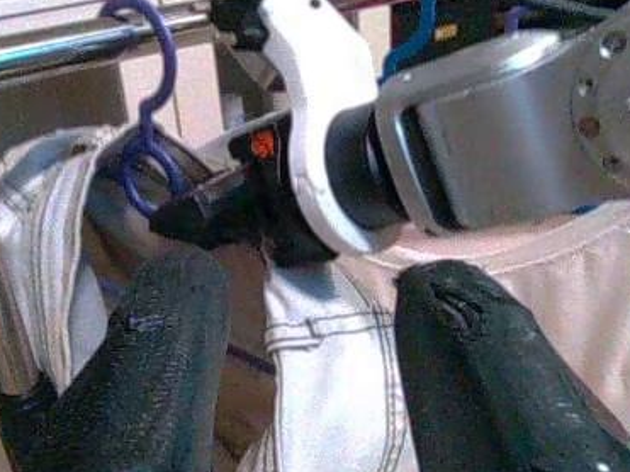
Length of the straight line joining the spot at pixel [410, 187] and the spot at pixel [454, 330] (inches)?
5.8 inches
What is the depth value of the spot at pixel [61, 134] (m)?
0.350 meters
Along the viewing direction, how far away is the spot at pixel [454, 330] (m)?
0.080 meters
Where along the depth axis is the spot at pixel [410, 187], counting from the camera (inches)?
8.9 inches
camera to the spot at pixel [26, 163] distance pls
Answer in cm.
34.1 centimeters
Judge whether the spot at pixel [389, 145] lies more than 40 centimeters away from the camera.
nope
